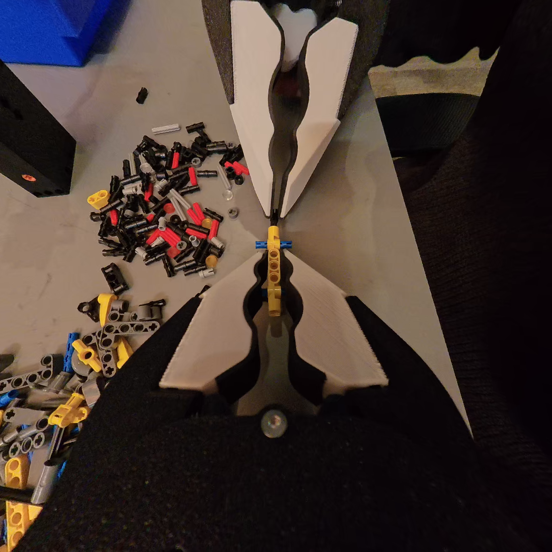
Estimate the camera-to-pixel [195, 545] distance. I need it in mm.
Approximately 37 mm.

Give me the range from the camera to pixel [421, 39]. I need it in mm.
Approximately 213 mm.

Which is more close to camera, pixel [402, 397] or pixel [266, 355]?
Pixel [402, 397].

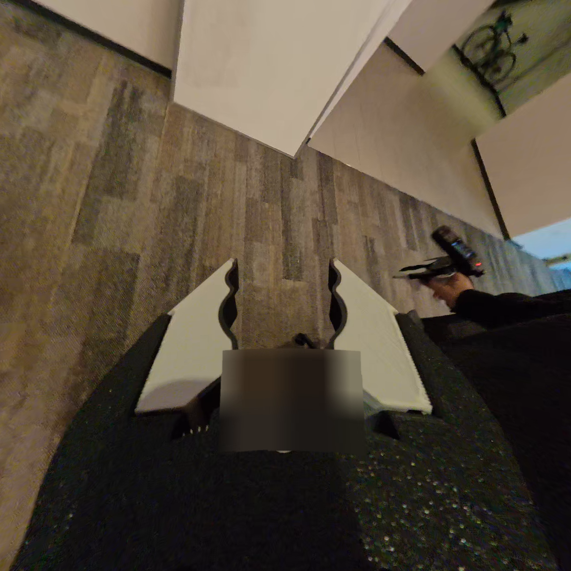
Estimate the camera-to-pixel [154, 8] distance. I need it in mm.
Approximately 1171 mm.

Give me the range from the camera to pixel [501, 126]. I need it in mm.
Approximately 3766 mm.

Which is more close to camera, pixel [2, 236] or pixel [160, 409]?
Pixel [160, 409].

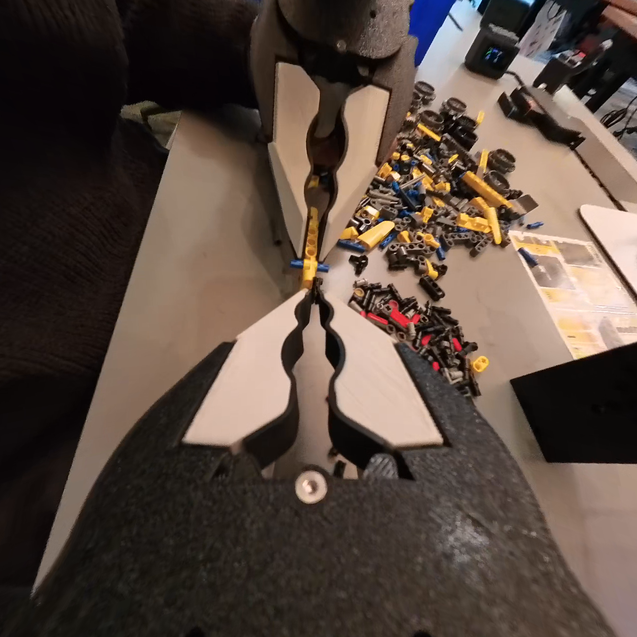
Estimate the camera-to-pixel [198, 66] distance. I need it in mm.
Approximately 240 mm.

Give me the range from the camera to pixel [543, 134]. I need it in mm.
Approximately 446 mm.

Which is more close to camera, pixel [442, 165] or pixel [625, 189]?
Pixel [442, 165].

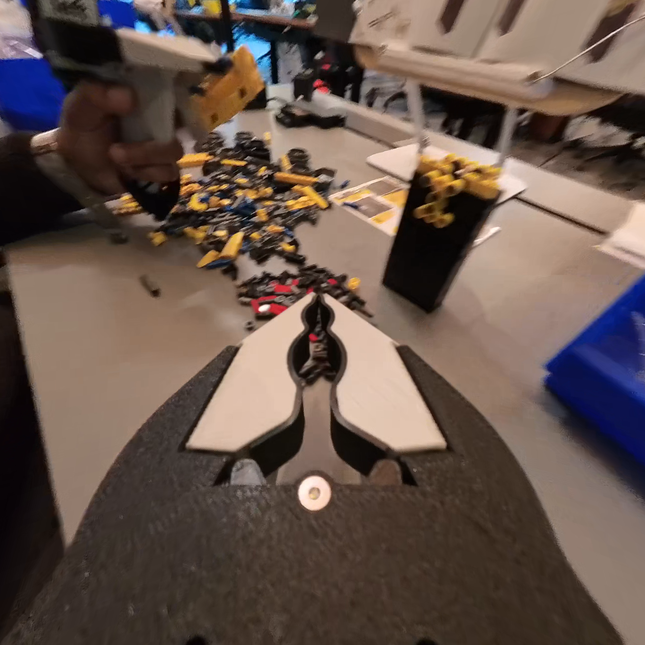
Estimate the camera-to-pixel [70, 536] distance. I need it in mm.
Approximately 132 mm.

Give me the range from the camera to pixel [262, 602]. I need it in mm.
Approximately 40 mm.

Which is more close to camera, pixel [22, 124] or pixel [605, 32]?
Pixel [605, 32].

